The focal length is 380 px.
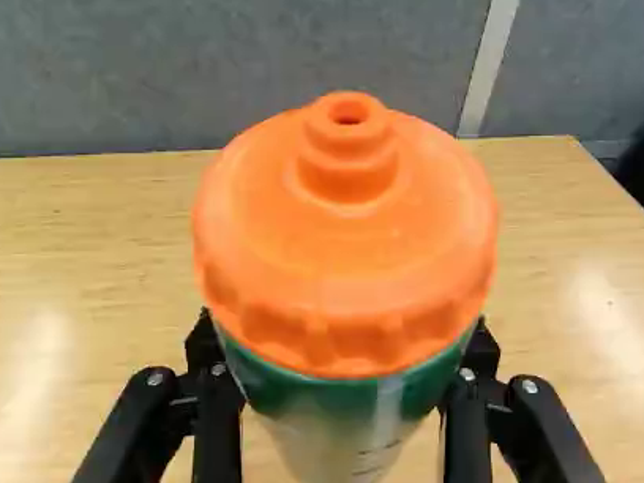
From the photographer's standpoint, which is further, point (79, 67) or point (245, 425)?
point (79, 67)

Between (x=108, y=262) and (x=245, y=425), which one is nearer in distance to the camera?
(x=245, y=425)

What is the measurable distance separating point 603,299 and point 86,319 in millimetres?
548

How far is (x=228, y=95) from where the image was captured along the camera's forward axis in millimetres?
557

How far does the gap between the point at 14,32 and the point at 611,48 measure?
0.851 meters

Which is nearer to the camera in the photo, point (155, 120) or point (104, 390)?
point (104, 390)

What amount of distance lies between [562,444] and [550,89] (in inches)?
25.82

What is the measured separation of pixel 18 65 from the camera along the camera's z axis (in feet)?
1.636

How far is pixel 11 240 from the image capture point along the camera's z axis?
46.6 cm

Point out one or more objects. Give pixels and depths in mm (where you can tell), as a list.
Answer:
- wooden table (13, 294): 415 mm
- bottle (351, 245)

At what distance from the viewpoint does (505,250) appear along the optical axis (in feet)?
1.473

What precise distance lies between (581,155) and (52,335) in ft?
2.481

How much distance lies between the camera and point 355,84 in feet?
1.828

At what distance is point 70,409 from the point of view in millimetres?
336

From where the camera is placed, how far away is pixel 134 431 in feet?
0.360

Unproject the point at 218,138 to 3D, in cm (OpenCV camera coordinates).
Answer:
(-16.7, -17.0, 60.7)

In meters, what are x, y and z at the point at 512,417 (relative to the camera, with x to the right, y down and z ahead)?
(0.059, 0.054, 0.116)

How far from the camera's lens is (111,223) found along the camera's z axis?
1.588ft
